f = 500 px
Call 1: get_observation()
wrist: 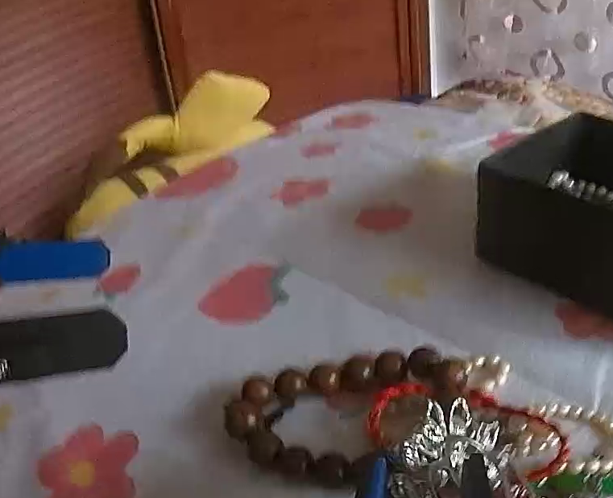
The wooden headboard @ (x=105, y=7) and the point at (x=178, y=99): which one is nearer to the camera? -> wooden headboard @ (x=105, y=7)
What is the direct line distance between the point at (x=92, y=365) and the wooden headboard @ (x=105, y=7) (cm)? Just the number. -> 83.5
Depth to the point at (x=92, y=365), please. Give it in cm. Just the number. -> 13.4
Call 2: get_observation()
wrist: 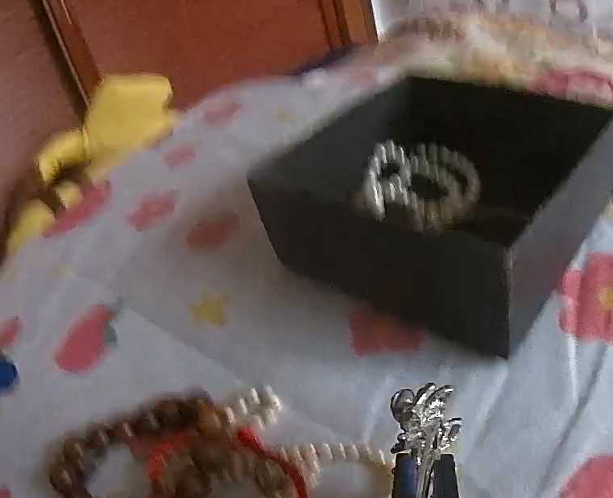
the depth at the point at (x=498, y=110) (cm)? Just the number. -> 24.4
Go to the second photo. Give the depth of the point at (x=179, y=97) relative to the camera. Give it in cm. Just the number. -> 101.1
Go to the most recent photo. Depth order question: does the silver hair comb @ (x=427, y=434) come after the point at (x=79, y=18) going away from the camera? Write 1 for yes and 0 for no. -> 0
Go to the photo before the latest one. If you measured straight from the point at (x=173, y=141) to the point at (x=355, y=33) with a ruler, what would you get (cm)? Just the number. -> 65.9
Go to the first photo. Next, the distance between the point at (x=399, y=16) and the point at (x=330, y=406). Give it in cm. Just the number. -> 129.9
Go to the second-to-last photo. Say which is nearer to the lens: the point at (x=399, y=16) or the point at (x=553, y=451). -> point at (x=553, y=451)
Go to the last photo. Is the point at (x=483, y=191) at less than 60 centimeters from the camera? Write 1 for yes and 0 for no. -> 1
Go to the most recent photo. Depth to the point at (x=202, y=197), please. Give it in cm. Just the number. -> 34.5
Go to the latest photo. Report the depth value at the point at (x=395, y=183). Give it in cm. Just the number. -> 27.2
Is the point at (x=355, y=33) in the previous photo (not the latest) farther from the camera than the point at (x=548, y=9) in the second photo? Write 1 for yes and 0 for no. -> 0
